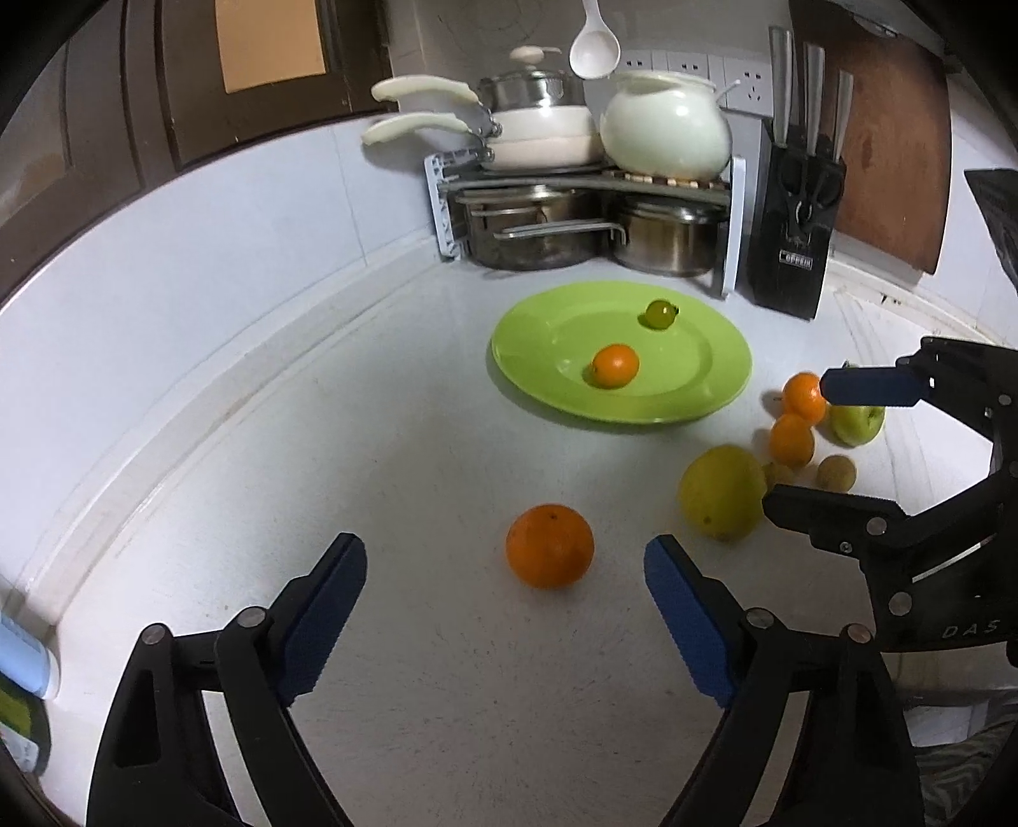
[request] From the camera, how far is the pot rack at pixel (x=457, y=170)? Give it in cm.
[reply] 46.5 cm
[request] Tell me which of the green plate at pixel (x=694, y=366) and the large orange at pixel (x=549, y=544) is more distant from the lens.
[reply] The green plate
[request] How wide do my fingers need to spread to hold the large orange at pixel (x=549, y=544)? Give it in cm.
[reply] 4.1 cm
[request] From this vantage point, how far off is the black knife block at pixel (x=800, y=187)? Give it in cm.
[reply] 25.4 cm
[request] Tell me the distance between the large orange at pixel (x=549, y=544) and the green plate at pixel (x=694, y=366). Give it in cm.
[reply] 21.4 cm
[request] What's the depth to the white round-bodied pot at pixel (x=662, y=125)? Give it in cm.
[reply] 28.3 cm
